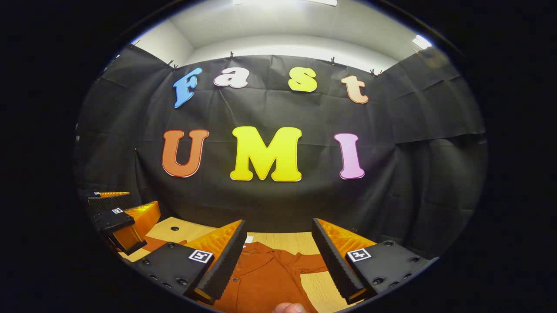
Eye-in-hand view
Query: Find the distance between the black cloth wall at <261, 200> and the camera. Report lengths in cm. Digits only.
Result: 68.8
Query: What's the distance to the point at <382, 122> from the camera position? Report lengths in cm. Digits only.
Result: 79.5
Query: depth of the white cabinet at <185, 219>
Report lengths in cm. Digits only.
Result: Not in view
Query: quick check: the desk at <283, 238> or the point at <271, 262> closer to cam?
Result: point at <271, 262>
